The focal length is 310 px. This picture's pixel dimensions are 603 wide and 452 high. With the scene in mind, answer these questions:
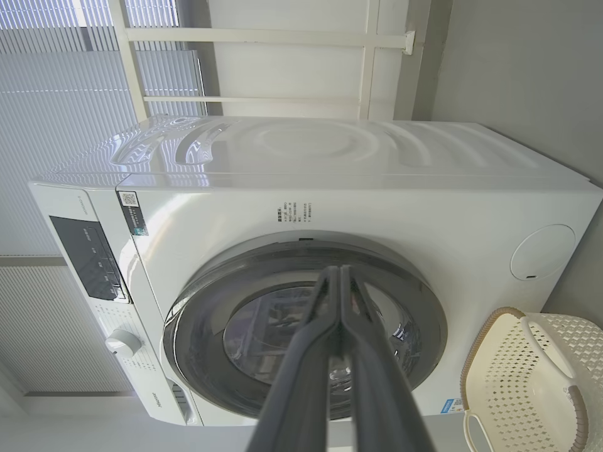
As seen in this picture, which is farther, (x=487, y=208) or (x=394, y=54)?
(x=394, y=54)

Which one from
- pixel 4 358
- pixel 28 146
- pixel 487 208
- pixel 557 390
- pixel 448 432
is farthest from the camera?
pixel 4 358

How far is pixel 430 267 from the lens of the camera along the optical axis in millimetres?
452

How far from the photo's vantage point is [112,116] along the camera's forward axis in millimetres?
1109

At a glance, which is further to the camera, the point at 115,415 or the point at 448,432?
the point at 115,415

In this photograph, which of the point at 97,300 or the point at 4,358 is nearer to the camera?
the point at 97,300

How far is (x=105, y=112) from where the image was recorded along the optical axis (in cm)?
110.3

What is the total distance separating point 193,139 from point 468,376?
2.217 feet

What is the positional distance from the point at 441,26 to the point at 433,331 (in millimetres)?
900

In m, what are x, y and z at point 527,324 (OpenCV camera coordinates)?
(0.310, 0.137, 0.392)

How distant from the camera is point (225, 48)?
1.002 metres

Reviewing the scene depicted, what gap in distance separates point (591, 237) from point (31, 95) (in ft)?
5.143

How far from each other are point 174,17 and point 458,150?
937 mm

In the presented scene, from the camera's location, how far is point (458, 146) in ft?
1.649

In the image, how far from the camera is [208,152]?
47.6 centimetres

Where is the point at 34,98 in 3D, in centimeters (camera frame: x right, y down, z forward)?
(-89.9, -43.1, 107.4)

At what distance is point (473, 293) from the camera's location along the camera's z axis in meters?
0.484

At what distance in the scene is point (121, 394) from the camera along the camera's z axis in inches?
72.78

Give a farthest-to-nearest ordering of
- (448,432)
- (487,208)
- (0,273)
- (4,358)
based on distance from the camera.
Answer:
(4,358)
(0,273)
(448,432)
(487,208)

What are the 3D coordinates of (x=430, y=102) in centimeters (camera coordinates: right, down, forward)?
(42.8, -41.2, 98.5)

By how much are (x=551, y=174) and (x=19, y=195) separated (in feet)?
5.487

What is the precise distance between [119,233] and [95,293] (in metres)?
0.144

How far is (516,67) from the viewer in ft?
1.963
